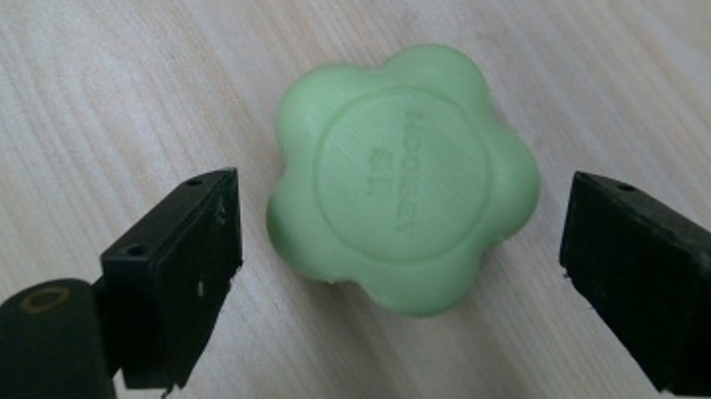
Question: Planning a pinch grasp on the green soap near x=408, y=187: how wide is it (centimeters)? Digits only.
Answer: 5.7

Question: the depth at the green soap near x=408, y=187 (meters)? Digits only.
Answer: 0.093

